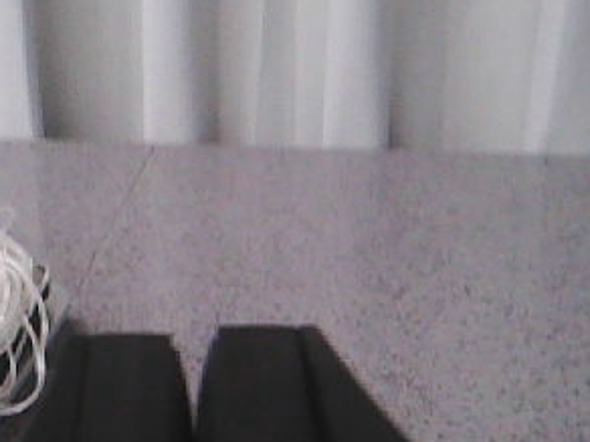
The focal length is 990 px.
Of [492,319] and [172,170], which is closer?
[492,319]

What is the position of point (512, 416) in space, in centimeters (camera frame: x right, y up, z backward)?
(8.9, -8.1, -44.2)

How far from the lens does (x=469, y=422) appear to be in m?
0.44

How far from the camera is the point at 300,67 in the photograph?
732 mm

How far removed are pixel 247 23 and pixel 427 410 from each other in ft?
1.21

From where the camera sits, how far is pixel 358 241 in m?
0.59

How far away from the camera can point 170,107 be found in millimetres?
736

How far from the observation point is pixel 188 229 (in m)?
0.60

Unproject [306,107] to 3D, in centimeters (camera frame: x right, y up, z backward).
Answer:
(0.8, 8.4, -74.1)

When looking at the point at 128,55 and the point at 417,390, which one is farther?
the point at 128,55

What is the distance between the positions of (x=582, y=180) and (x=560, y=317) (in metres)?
0.19

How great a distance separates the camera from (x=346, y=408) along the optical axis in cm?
9.2

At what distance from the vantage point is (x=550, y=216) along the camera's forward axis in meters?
0.63

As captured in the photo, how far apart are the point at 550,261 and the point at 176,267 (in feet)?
0.68

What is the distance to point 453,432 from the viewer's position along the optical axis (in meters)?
0.43

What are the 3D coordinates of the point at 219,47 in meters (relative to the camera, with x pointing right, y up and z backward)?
(-0.055, 0.129, -0.729)

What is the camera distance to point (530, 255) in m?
0.58

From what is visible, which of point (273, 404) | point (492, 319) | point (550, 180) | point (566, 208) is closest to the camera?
point (273, 404)

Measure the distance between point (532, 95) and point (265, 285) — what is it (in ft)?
0.95

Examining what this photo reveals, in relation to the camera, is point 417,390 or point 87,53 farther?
point 87,53

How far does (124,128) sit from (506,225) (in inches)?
11.78

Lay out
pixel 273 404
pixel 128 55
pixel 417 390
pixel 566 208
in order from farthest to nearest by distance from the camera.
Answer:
pixel 128 55 → pixel 566 208 → pixel 417 390 → pixel 273 404

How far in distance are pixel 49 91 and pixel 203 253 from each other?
24.9cm
